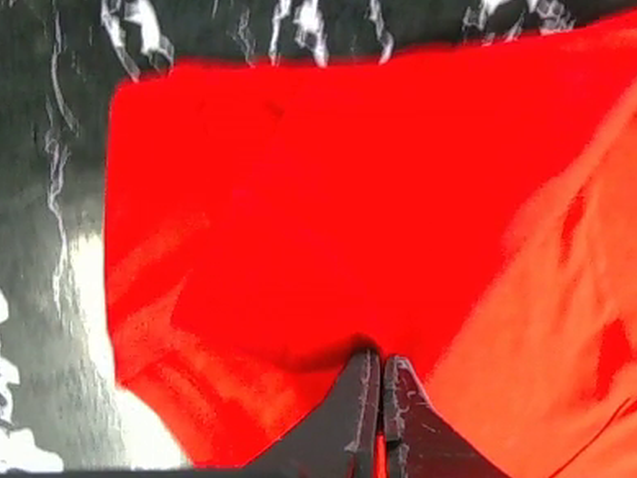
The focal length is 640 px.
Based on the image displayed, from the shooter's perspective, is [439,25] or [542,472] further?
[542,472]

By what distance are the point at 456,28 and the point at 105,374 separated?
8.65 inches

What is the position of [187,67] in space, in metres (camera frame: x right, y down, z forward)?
(-0.053, -0.069, 0.274)

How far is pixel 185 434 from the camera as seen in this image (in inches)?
11.13

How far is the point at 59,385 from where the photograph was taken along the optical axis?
0.947 ft

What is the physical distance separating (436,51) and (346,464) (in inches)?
9.50

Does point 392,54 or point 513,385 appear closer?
point 392,54

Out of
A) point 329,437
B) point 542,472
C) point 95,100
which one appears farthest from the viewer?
point 542,472

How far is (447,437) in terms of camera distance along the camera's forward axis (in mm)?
90

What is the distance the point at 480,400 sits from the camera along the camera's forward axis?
312 millimetres

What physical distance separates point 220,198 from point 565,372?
0.20 m

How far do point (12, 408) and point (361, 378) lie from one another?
0.731 feet

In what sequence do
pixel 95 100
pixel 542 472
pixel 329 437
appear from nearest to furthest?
pixel 329 437 → pixel 95 100 → pixel 542 472

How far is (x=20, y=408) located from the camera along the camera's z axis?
288mm

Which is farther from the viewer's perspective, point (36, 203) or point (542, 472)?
point (542, 472)

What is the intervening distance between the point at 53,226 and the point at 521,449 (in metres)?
0.25

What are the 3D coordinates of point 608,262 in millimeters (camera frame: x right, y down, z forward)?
(151, 12, 318)

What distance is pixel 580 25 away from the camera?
29.8cm

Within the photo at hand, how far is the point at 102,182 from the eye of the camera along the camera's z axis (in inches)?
10.92

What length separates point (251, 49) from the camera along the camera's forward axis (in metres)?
0.28

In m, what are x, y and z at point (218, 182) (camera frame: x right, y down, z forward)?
(-0.041, -0.023, 0.277)

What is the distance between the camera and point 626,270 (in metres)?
0.32

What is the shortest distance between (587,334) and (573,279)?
0.03 meters
